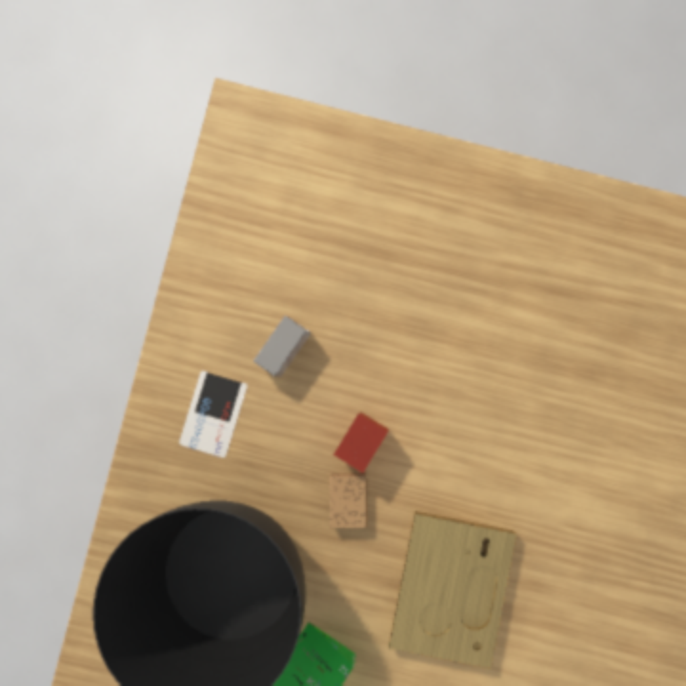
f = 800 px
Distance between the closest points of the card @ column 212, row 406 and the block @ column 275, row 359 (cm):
2.9 cm
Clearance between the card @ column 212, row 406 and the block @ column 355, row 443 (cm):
11.7 cm
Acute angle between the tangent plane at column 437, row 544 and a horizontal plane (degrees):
0 degrees
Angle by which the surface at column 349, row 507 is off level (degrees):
0 degrees
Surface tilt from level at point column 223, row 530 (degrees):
0 degrees
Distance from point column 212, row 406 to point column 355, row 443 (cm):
17.5 cm
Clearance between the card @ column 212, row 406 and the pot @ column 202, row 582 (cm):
5.2 cm
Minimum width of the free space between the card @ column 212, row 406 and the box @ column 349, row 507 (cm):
11.9 cm
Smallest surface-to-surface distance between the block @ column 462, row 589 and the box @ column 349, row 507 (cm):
5.0 cm
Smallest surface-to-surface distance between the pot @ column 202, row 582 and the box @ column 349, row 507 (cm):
4.2 cm
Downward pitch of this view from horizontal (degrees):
85 degrees
